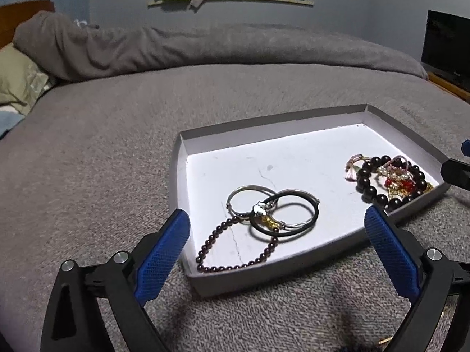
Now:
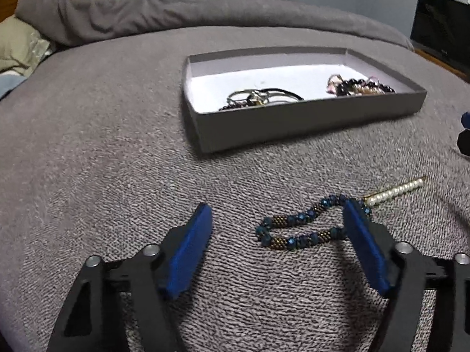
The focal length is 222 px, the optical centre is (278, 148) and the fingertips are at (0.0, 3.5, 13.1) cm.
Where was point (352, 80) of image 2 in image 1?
[375, 159]
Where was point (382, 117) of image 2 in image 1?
[409, 216]
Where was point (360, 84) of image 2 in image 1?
[385, 165]
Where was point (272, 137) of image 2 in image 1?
[281, 277]
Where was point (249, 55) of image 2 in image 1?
[253, 126]
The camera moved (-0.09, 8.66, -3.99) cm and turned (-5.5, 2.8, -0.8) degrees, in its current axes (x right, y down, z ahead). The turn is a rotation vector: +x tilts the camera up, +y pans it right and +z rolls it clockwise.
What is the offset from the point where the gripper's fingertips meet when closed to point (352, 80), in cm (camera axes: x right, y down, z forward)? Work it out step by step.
In image 1: (375, 159)
Lens distortion: too large to triangulate
Depth ≈ 29.1 cm
Right of the camera ≈ 10.4 cm
Down from the camera ≈ -9.6 cm
From the fingertips = (right, down, depth) - fingertips = (10.4, -9.6, 29.1) - (0.0, 3.5, 13.1) = (10.4, -13.1, 16.0) cm
Would closing now pinch that exact spot? no
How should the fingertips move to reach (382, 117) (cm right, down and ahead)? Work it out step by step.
In image 1: (409, 216)
Lens distortion: too large to triangulate
Depth ≈ 23.5 cm
Right of the camera ≈ 12.1 cm
Down from the camera ≈ -3.6 cm
From the fingertips = (right, down, depth) - fingertips = (12.1, -3.6, 23.5) - (0.0, 3.5, 13.1) = (12.1, -7.1, 10.4) cm
Would closing now pinch that exact spot? no
